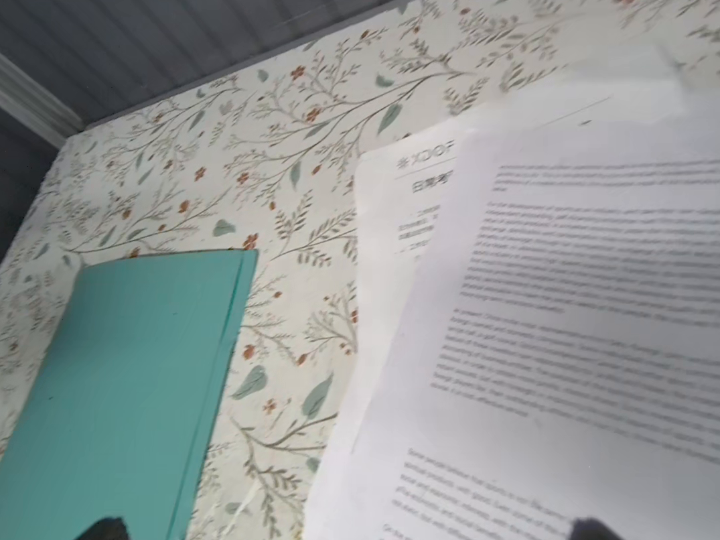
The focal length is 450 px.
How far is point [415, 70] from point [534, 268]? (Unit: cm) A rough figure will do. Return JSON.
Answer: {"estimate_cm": 21}
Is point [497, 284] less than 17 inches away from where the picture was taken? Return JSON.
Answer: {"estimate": true}
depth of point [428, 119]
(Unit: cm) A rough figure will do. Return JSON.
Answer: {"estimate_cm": 36}
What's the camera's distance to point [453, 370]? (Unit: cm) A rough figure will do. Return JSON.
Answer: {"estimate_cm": 26}
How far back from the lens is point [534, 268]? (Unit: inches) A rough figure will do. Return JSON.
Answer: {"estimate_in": 10}
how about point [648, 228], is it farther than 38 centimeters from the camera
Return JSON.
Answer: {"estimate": false}
